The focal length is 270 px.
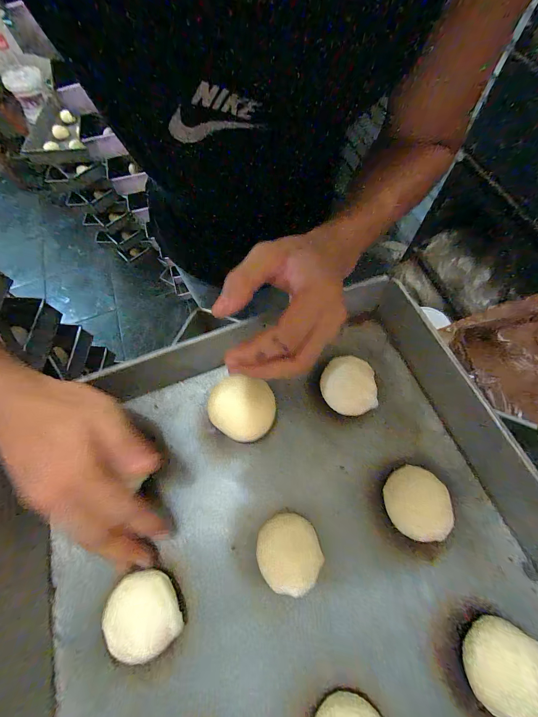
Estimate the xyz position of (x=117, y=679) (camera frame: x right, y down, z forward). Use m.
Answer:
(-0.119, 0.252, 0.215)

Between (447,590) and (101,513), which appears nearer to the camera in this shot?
(101,513)

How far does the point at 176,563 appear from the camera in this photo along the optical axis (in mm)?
245

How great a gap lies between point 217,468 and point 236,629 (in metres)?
0.13

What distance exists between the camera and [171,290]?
1.56 meters

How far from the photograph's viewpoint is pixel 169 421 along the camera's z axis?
0.972 ft

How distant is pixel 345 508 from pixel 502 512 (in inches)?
5.33

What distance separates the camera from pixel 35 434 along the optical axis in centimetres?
20.6

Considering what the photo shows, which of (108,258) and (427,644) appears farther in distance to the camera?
(108,258)

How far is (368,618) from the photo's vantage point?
0.23 metres

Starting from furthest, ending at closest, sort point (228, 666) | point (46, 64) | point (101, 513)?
point (46, 64)
point (228, 666)
point (101, 513)

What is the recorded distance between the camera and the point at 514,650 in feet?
0.64

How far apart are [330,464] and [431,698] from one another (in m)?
0.18

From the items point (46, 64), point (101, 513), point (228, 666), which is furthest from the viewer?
point (46, 64)

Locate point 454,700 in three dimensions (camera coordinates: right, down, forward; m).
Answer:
(0.138, 0.255, 0.204)

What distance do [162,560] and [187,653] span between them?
0.226 ft

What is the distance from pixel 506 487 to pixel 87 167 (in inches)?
70.77

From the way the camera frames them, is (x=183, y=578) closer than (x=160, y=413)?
Yes

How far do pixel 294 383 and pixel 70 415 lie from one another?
20.1 centimetres

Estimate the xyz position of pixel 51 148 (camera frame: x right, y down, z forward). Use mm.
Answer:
(-1020, -987, 1285)

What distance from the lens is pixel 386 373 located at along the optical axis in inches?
12.02

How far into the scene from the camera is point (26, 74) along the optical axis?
169.1cm

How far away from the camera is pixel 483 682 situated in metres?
0.20
